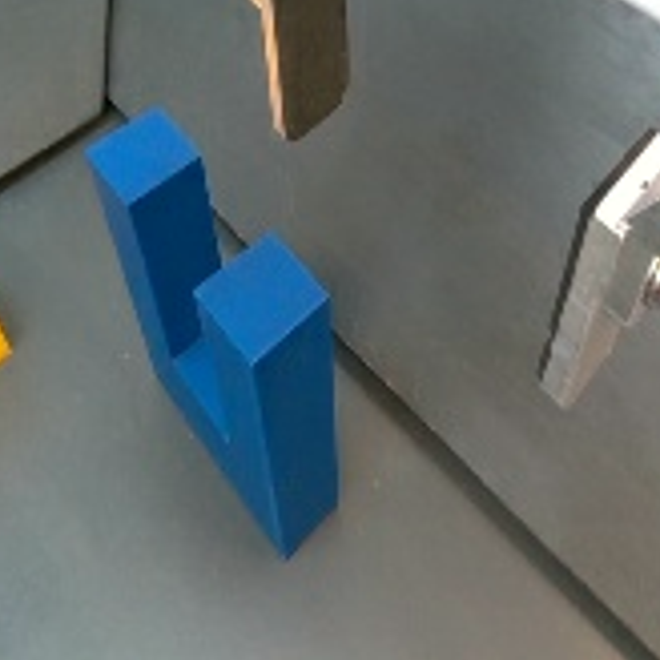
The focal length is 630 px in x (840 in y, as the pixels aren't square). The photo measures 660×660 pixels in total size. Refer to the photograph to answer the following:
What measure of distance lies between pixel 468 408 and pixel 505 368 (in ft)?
0.068

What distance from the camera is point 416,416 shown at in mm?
292

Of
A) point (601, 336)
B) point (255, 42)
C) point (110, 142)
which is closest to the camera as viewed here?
point (601, 336)

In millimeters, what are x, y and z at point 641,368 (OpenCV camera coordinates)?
(120, 11, 232)

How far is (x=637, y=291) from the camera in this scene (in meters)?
0.106

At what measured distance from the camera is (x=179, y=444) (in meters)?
0.290

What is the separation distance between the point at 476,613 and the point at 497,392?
0.068 metres

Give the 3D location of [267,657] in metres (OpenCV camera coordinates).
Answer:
(-0.024, 0.094, 0.241)

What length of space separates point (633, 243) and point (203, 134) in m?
0.293

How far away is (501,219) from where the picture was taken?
265 millimetres

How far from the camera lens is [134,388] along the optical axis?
30.6cm

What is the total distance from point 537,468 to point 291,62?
0.526 ft

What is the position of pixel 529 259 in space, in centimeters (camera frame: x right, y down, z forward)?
(8.3, -2.2, 25.8)

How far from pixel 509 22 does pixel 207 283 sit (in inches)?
6.29

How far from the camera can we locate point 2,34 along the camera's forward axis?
374mm

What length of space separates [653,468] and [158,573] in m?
0.197

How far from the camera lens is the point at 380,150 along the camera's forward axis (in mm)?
298

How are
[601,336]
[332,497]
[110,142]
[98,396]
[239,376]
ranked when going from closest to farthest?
[601,336] → [239,376] → [110,142] → [332,497] → [98,396]

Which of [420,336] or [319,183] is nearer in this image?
[420,336]

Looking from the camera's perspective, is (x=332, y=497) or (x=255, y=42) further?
(x=255, y=42)

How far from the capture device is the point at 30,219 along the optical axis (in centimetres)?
36.5

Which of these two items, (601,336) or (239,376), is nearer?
(601,336)

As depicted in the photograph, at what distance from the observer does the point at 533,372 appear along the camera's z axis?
25.4 centimetres
